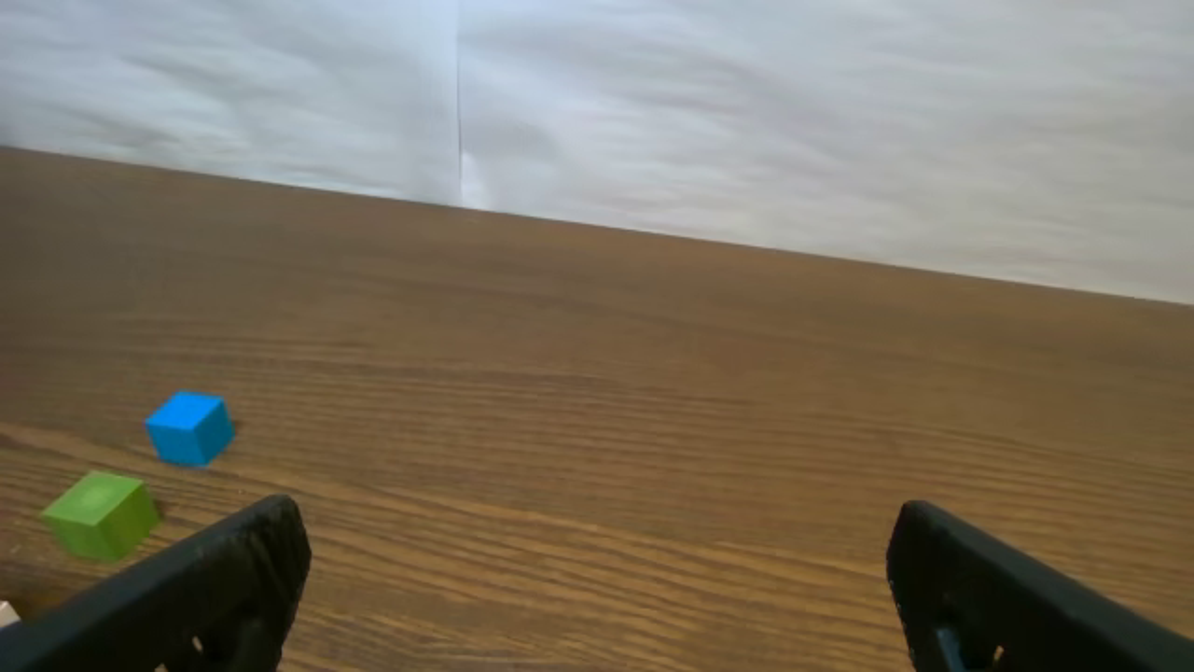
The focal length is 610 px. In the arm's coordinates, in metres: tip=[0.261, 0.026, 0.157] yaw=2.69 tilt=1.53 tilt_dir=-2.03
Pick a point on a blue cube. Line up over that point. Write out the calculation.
Blue cube: at (189, 426)
Where the gripper would land: below the picture
Gap right in the picture ≈ -0.202 m
Gap up in the picture ≈ 0.172 m
Picture right, in the arm's axes = (cos(yaw), sin(yaw)) = (cos(2.69), sin(2.69)) = (-0.900, 0.436)
Picture up, in the arm's axes = (-sin(yaw), cos(yaw)) = (-0.436, -0.900)
Move = gap right × picture right + gap up × picture up = -0.202 × (-0.900, 0.436) + 0.172 × (-0.436, -0.900) = (0.107, -0.243) m
Goal = tip + move = (0.261, 0.026) + (0.107, -0.243) = (0.368, -0.217) m
Length of the move = √(0.107² + (-0.243)²) = 0.266 m
Lined up to begin with (within 0.02 m)? 0.266 ≥ 0.02, so no
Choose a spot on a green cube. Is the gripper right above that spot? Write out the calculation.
Green cube: at (101, 516)
Where the gripper would land: below the picture
Gap right in the picture ≈ -0.202 m
Gap up in the picture ≈ 0.109 m
Picture right, in the arm's axes = (cos(yaw), sin(yaw)) = (cos(2.69), sin(2.69)) = (-0.900, 0.436)
Picture up, in the arm's axes = (-sin(yaw), cos(yaw)) = (-0.436, -0.900)
Move = gap right × picture right + gap up × picture up = -0.202 × (-0.900, 0.436) + 0.109 × (-0.436, -0.900) = (0.134, -0.186) m
Goal = tip + move = (0.261, 0.026) + (0.134, -0.186) = (0.395, -0.160) m
Length of the move = √(0.134² + (-0.186)²) = 0.229 m
Lined up (within 0.02 m)? 0.229 ≥ 0.02, so no
